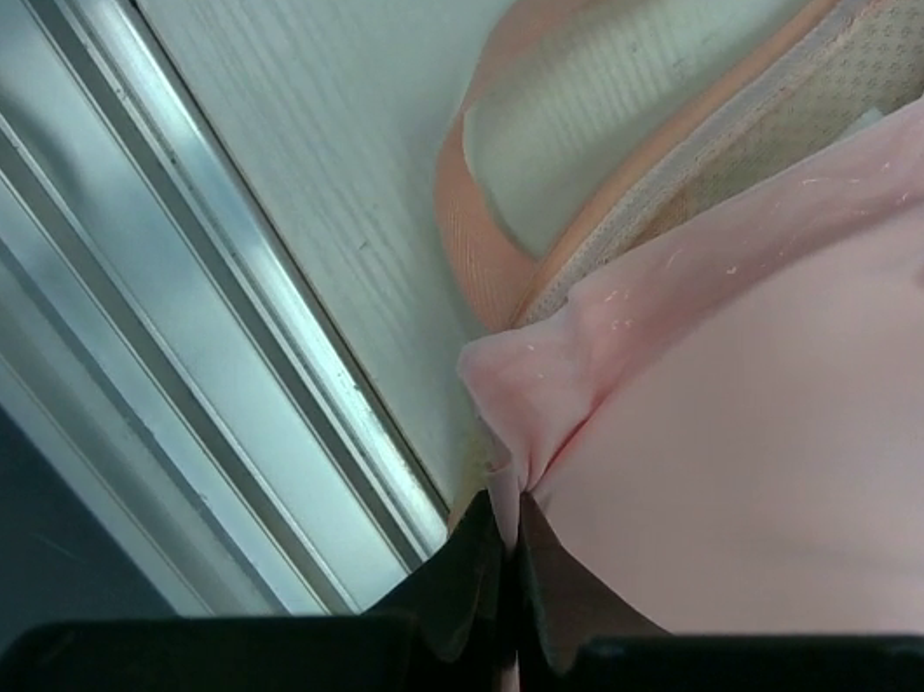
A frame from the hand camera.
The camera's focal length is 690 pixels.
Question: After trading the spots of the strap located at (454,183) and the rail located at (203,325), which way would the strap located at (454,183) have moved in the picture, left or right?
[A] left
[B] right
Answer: [A] left

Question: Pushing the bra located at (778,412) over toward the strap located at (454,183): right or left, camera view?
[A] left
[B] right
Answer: [A] left

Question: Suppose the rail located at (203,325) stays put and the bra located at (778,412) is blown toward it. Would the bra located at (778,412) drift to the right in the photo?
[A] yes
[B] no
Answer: [B] no

